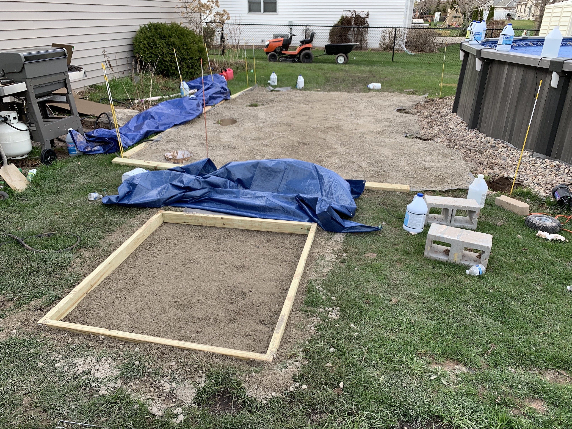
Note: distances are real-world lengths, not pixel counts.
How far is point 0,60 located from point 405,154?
18.7ft

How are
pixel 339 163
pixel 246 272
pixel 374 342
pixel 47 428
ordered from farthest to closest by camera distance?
pixel 339 163, pixel 246 272, pixel 374 342, pixel 47 428

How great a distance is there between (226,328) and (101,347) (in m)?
0.81

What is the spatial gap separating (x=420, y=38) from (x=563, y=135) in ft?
53.2

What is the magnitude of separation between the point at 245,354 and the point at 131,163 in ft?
13.2

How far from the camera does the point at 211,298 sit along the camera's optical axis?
10.1ft

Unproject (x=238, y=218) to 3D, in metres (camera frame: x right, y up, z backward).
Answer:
(-0.49, -0.05, -4.10)

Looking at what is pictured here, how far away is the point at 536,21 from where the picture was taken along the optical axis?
24.5 m

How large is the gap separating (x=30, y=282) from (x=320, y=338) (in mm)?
2383

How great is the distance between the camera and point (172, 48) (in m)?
10.7

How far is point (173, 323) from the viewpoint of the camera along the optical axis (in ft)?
9.22

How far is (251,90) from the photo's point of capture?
10821mm

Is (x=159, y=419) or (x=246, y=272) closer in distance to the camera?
(x=159, y=419)

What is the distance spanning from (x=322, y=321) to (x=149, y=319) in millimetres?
1255

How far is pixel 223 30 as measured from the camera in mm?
15743

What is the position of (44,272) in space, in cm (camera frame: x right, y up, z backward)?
(-204, -49, -332)

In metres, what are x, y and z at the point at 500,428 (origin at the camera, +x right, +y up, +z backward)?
(1.11, -1.11, -2.04)

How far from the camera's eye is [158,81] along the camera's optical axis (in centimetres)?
1066

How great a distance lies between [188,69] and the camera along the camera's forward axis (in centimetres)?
1106

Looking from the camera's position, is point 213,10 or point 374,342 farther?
point 213,10

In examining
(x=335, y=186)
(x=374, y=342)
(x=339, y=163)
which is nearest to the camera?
(x=374, y=342)

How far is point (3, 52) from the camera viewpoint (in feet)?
17.0

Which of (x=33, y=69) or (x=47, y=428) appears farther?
(x=33, y=69)
